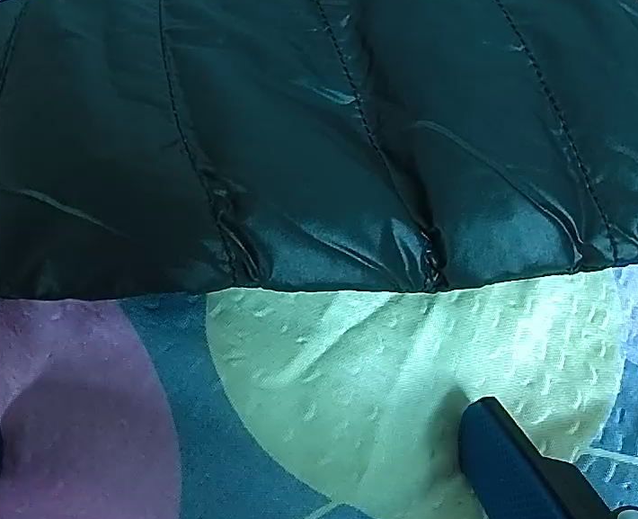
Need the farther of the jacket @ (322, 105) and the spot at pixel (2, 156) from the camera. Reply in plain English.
The more distant is the jacket @ (322, 105).

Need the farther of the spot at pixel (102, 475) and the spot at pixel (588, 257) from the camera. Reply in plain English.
The more distant is the spot at pixel (588, 257).

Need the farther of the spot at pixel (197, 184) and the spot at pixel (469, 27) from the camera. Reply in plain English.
The more distant is the spot at pixel (469, 27).

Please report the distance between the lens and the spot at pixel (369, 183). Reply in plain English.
Close to 0.122 meters.

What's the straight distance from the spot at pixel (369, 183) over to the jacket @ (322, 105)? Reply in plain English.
It comes to 0.025 meters.

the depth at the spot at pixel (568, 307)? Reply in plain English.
It's 0.118 meters away.

